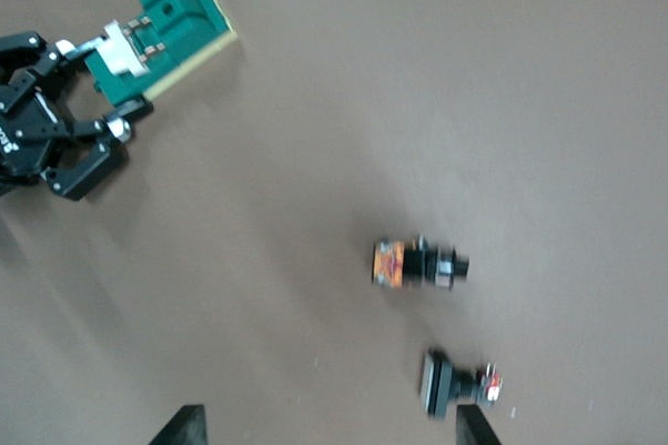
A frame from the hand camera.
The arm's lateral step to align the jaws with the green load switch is 0.16 meters left.
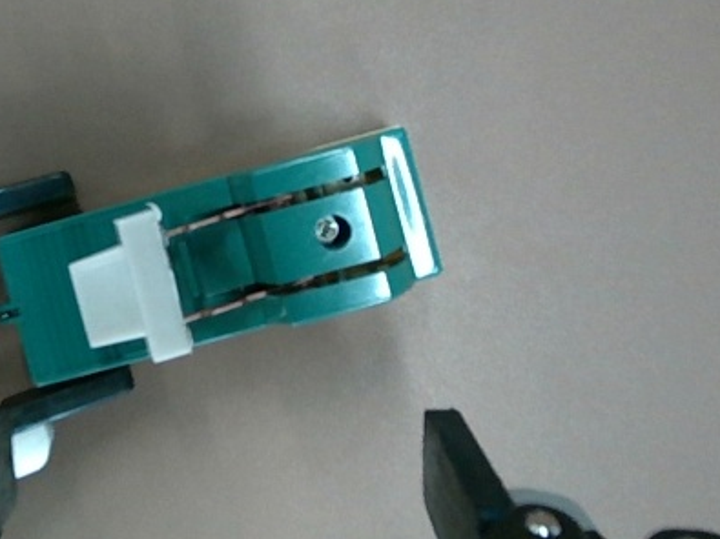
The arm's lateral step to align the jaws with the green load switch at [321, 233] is 0.03 meters right.
